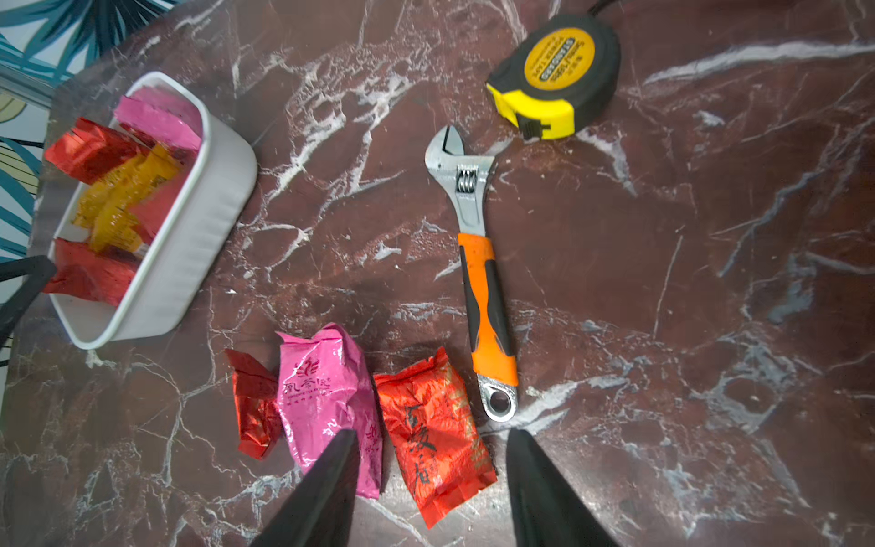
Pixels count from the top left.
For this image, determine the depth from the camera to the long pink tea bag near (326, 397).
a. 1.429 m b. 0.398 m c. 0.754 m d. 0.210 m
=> d.
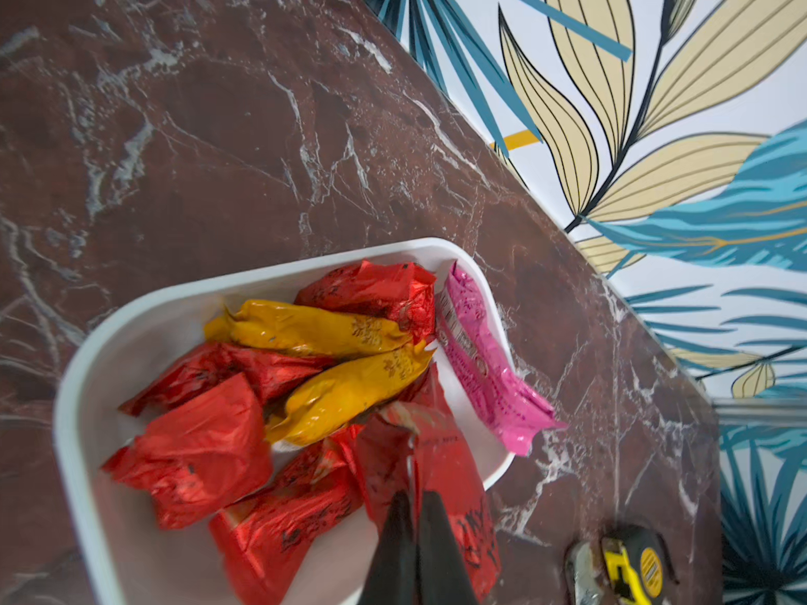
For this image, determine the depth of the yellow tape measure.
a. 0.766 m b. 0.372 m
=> b.
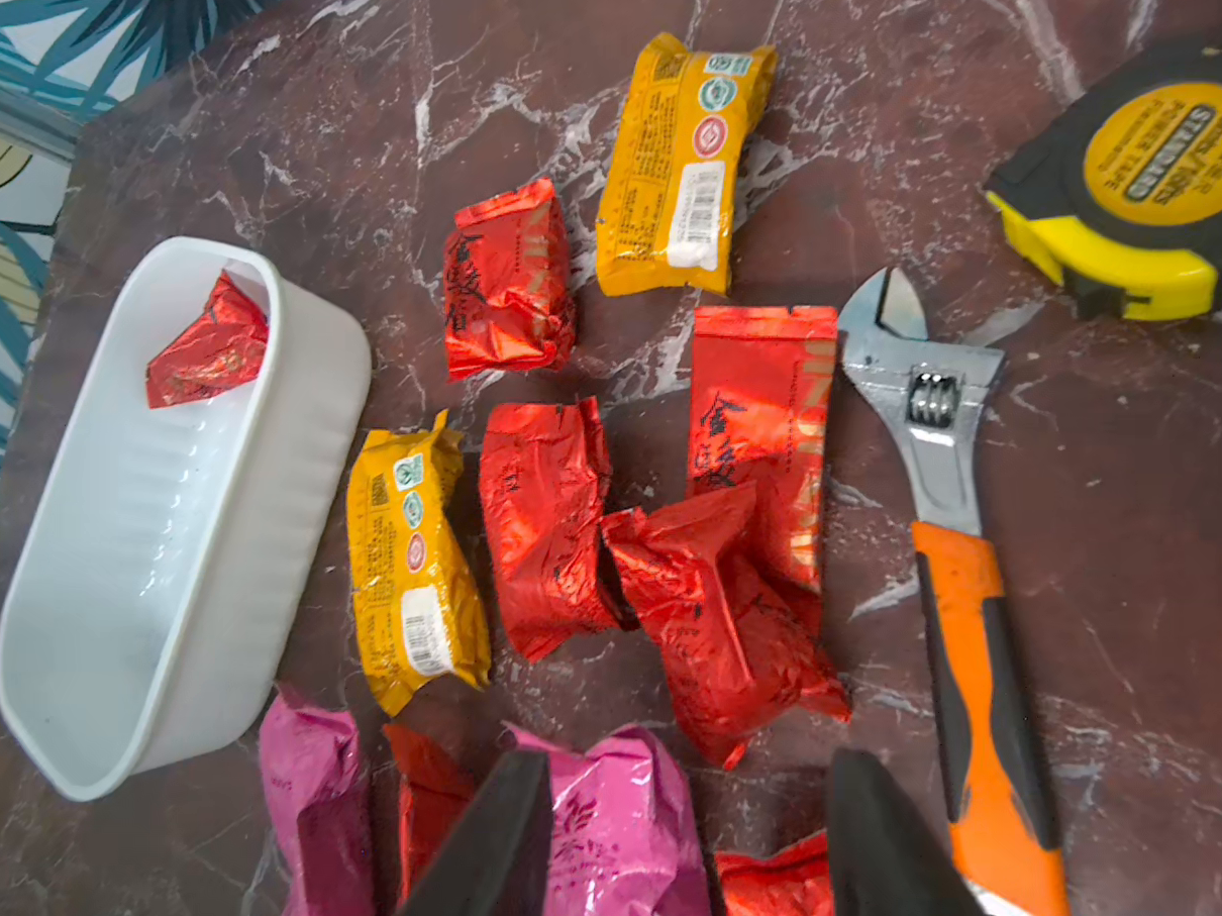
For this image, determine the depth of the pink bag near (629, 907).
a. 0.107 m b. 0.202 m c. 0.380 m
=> b.
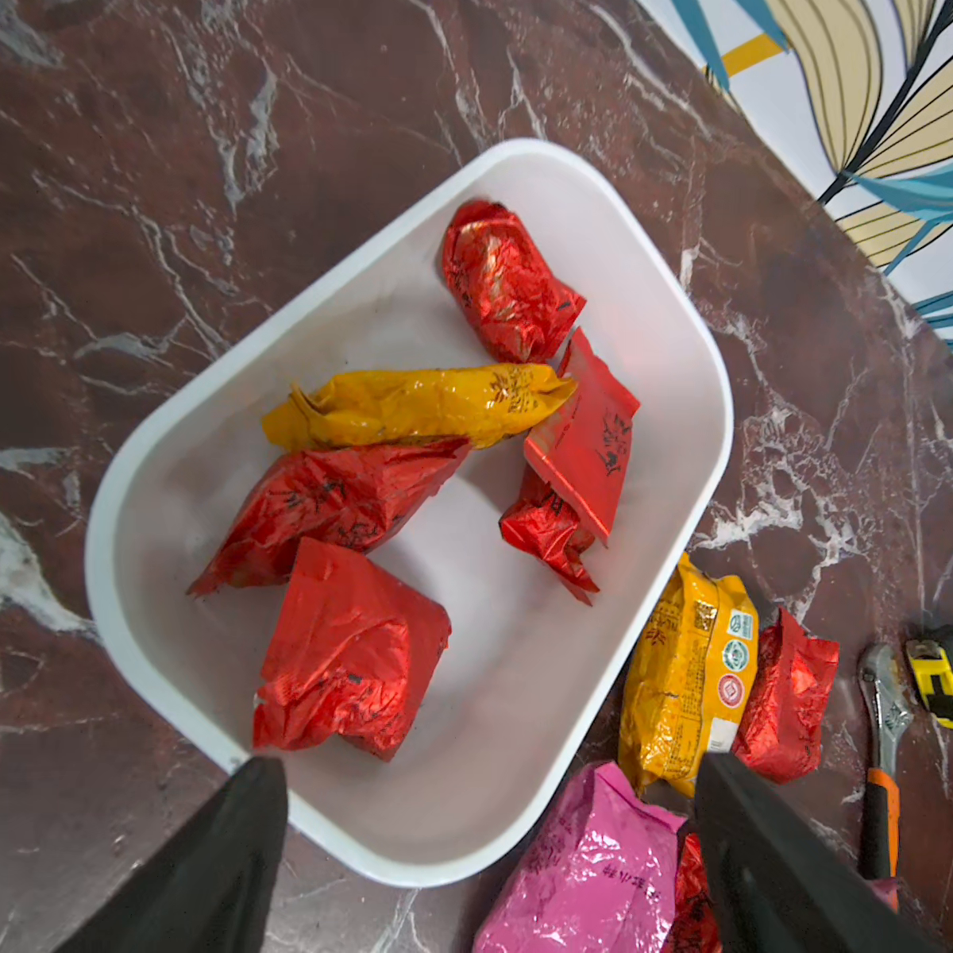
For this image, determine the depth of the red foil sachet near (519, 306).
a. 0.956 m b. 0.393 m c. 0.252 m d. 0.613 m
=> c.
